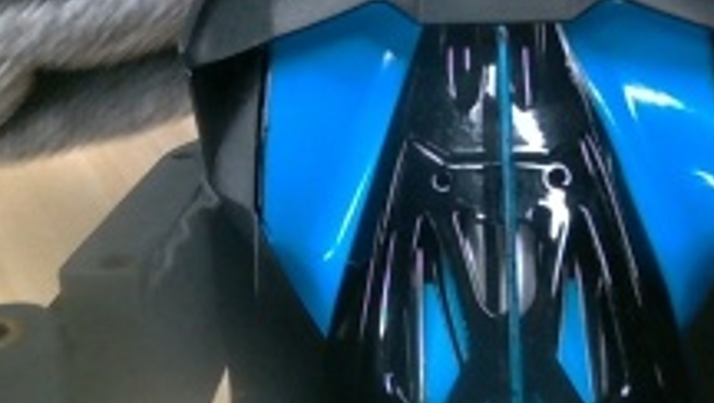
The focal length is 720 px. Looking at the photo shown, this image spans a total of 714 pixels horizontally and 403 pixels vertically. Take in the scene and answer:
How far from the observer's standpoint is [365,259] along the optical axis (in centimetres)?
7.7

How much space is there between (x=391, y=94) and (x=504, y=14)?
15 mm

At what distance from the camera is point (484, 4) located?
75 mm

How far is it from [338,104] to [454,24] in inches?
0.60

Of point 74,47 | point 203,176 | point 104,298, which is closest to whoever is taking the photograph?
point 104,298

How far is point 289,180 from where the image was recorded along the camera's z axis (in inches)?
3.13

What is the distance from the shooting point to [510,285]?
2.93 inches

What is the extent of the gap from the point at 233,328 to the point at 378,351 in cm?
1.7

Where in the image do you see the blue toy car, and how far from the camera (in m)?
[507,239], 0.075 m

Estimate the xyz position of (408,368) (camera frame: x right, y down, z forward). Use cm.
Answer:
(0.6, 1.7, 7.7)

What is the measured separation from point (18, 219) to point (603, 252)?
206 mm

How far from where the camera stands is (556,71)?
0.075 meters

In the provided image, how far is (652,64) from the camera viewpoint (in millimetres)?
72

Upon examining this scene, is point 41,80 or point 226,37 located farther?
point 41,80

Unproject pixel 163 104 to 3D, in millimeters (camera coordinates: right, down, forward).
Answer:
(-44, -23, 167)

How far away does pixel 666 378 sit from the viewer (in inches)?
2.87

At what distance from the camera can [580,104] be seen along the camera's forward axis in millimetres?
74

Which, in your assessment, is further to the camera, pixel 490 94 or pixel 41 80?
pixel 41 80
